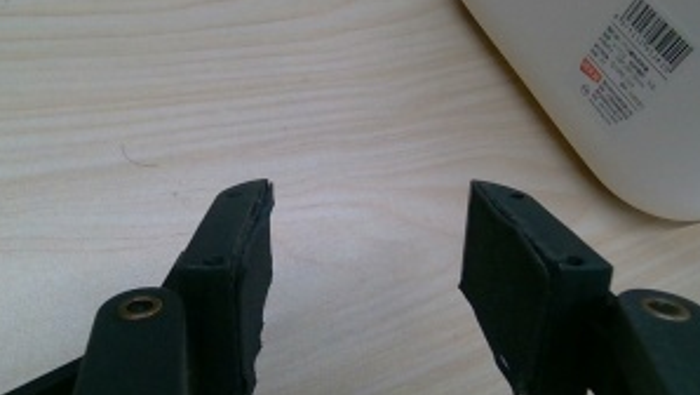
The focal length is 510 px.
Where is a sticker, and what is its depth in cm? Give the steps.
Location: (640, 50)
Opposite edges: (590, 100), (668, 21)
Span in the image = √((668 - 590)² + (100 - 21)²) = 111 px
Physical span ≈ 3.3 cm
Distance = focal length × physical span / span in the image = 510 × 3.3 / 111 = 15.2 cm
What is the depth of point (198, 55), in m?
0.197
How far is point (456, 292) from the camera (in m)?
0.158
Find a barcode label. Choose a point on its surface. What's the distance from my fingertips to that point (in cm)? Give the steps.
Where the fingertips would meet: at (372, 226), depth ≈ 11.2 cm
Barcode label: at (642, 19), depth ≈ 15.0 cm
Forward = object depth - fingertip depth = 15.0 - 11.2 = 3.8 cm
Right of the fingertips ≈ 8.4 cm
Down from the fingertips ≈ -5.9 cm
Distance = √(forward² + right² + down²) = √(3.8² + 8.4² + (-5.9)²) = 10.9 cm
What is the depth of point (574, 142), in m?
0.188
